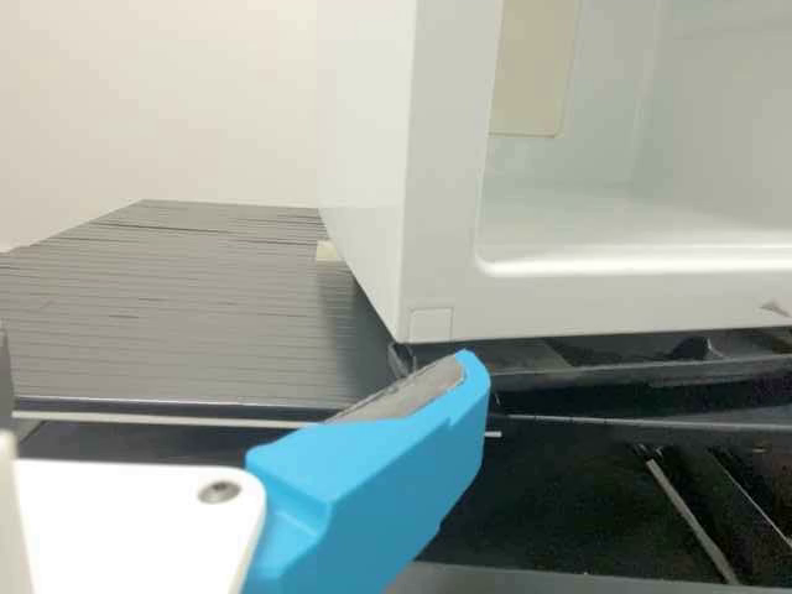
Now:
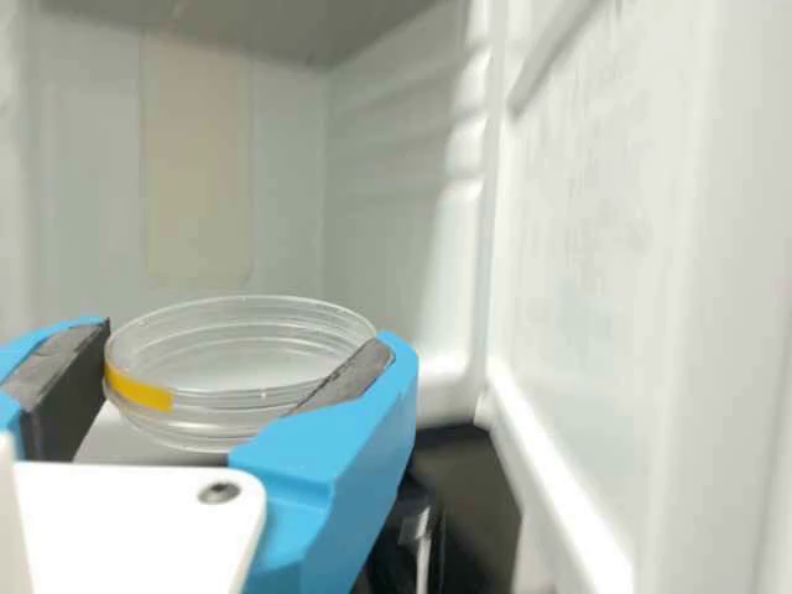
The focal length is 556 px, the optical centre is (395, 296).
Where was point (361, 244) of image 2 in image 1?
[735, 82]
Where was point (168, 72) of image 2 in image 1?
out of view
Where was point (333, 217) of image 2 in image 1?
[684, 49]
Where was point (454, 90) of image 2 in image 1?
out of view
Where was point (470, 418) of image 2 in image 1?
out of view
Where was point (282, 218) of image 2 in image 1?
[616, 52]
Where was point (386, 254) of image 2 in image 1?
[783, 94]
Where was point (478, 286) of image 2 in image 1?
out of view
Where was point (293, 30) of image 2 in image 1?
out of view
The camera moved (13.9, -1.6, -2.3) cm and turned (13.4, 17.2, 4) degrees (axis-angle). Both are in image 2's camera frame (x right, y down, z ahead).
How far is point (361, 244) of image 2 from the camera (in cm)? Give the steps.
Match in image 1: (735, 82)
Lens distortion: small
Corrected for the turn = (735, 82) rotated by (-13.4, -17.2, -4) degrees = (515, 224)
Disparity in x = 515 - 361 = 154 px
Pixels from centre = 515 - 395 = 120 px
Depth = (focal length * move right - pixels from centre * move ahead) / disparity = (556 * 13.9 - 120 * (-2.3)) / 154 = (7728.4 - (-276)) / 154 = 8004.4 / 154 = 52.0 cm
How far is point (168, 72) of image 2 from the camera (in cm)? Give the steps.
Match in image 1: out of view, so can't triangulate
Estimated depth: about 51.5 cm
